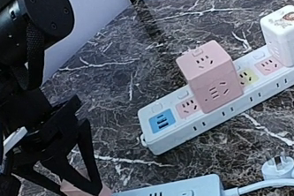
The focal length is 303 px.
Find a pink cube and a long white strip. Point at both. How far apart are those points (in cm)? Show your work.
Pink cube: pixel (208, 74), depth ≈ 35.0 cm
Long white strip: pixel (254, 94), depth ≈ 38.8 cm
Difference in the image plane ≈ 6.8 cm
Depth difference = 38.8 - 35.0 = 3.8 cm
Distance = sqrt(difference in the image plane^2 + depth difference^2) = sqrt(6.8^2 + 3.8^2) = 7.8 cm
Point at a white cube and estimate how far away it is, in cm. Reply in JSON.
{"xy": [289, 35], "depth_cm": 34.3}
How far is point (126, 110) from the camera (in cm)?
51.4
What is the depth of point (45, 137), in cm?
24.1
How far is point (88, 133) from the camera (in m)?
0.297
